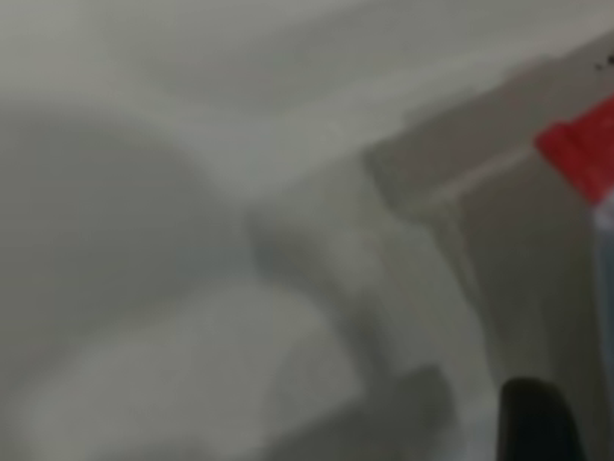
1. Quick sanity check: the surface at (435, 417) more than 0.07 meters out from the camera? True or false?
true
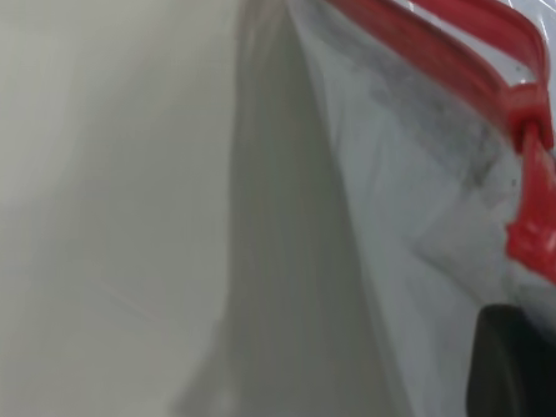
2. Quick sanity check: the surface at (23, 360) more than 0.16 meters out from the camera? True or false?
true
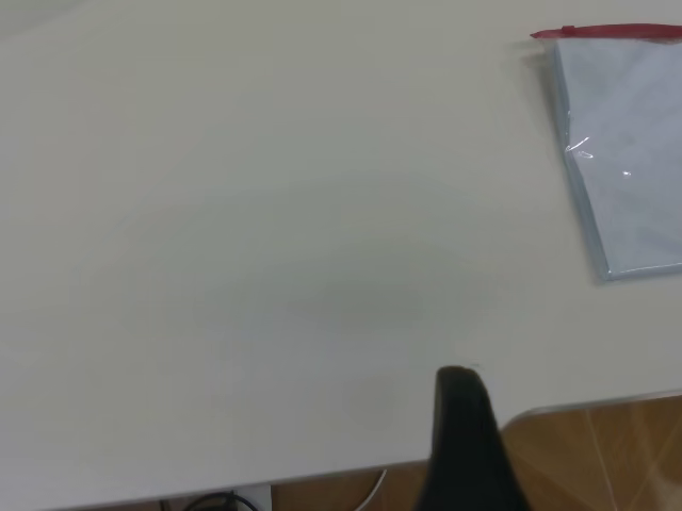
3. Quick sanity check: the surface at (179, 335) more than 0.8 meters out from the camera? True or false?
false
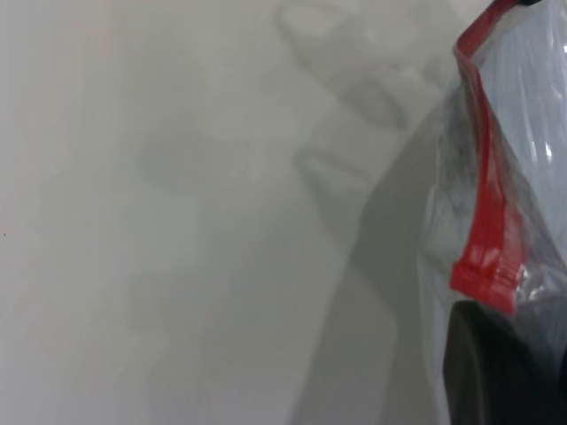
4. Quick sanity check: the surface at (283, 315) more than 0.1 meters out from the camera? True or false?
true
